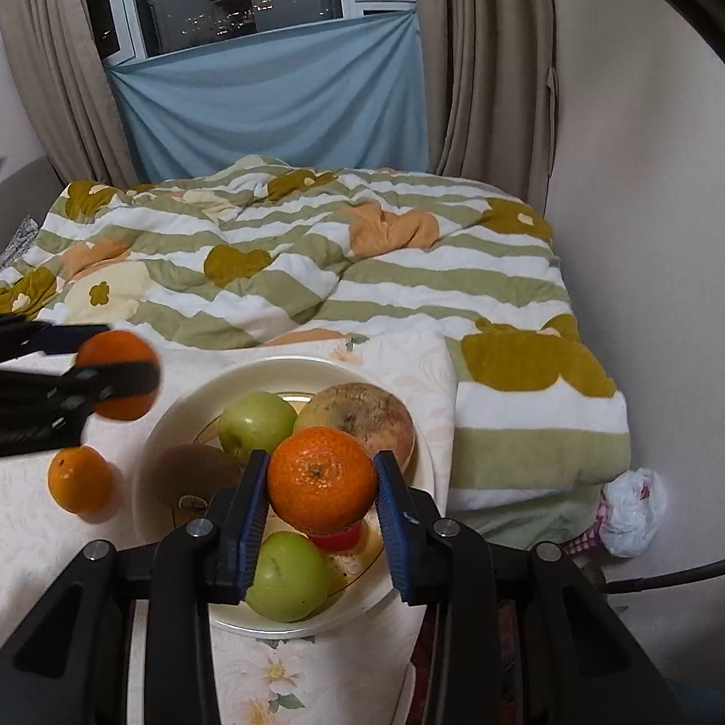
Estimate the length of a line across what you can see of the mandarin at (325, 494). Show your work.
Physical span ≈ 3.5 cm
Edges: (307, 428), (336, 534)
Span in pixels = √((336 − 307)² + (534 − 428)²) = 110 px
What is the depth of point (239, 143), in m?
1.23
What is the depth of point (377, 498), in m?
0.11
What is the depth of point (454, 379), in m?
0.27
